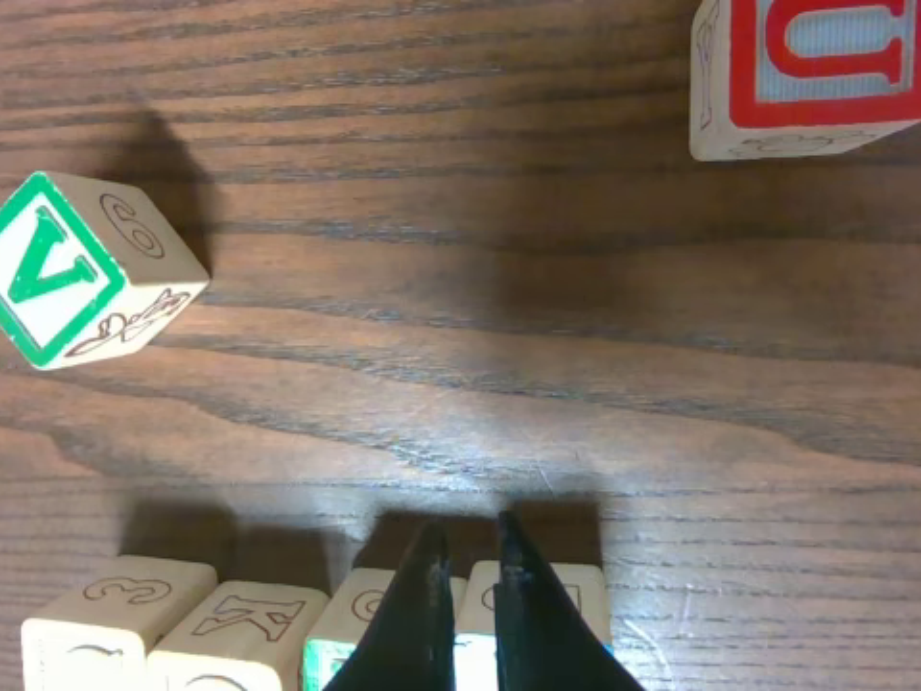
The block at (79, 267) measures 4.1 cm across.
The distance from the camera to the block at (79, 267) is 12.2 cm.
